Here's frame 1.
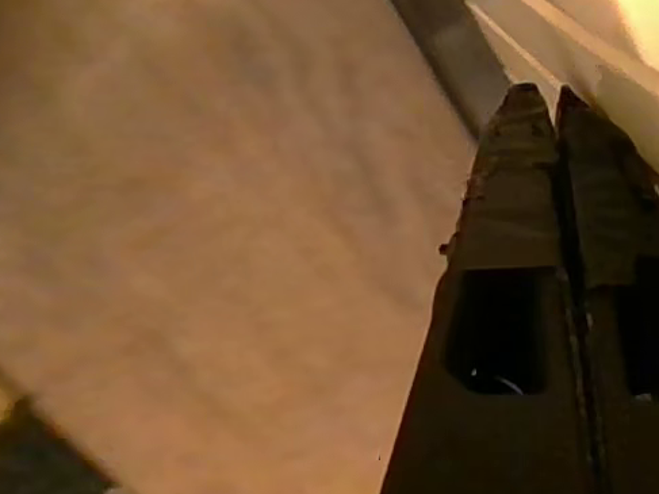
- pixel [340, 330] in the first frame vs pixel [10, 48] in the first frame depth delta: 0.09 m
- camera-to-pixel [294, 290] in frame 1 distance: 0.56 m
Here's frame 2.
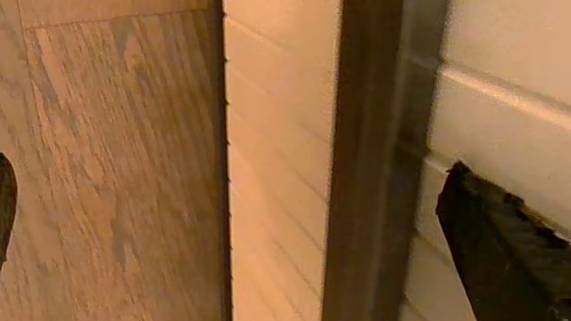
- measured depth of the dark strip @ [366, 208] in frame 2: 0.16 m
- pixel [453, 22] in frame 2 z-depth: 0.13 m
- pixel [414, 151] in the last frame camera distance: 0.15 m
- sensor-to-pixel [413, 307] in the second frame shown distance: 0.16 m
